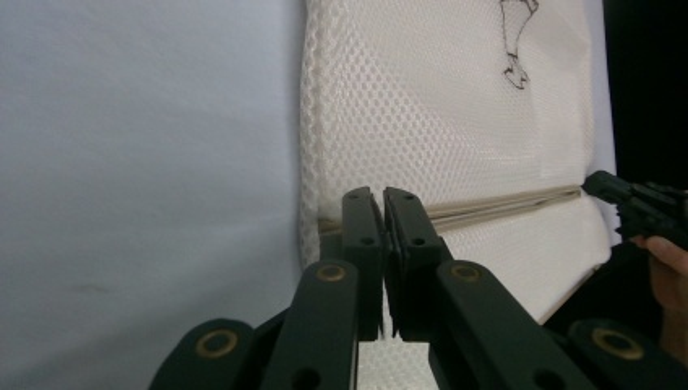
What is the Euclidean distance between the surface at (354,67) and the zipper @ (502,202)? Answer: My estimate is 154 mm.
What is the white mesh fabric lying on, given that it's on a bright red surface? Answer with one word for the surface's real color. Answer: White
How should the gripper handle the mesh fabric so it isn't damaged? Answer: Pinch gently, without snagging the mesh
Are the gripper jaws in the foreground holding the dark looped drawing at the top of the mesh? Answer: No, the foreground jaws are well below the dark looped lines.
